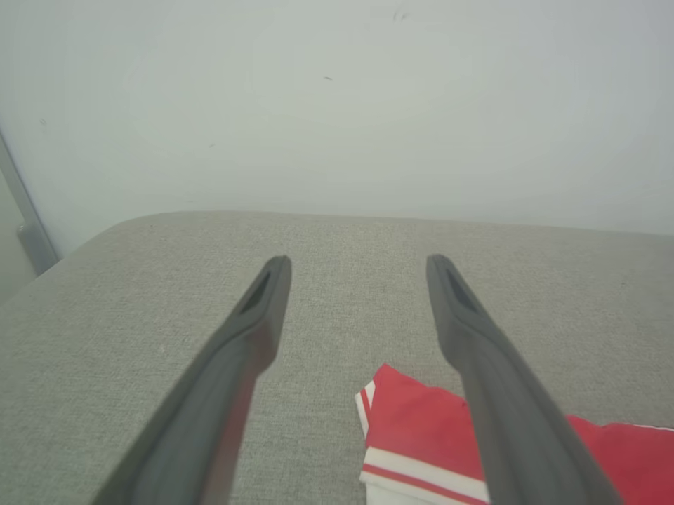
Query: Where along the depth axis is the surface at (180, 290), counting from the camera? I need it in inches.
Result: 13.6in.
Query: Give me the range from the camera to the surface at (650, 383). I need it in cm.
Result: 23.1cm.
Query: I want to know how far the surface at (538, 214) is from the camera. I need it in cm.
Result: 62.1cm.
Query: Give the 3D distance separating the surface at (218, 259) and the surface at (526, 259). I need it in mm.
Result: 346mm.
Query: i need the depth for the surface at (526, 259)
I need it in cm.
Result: 37.4cm.
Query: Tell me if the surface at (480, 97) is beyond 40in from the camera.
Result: No.
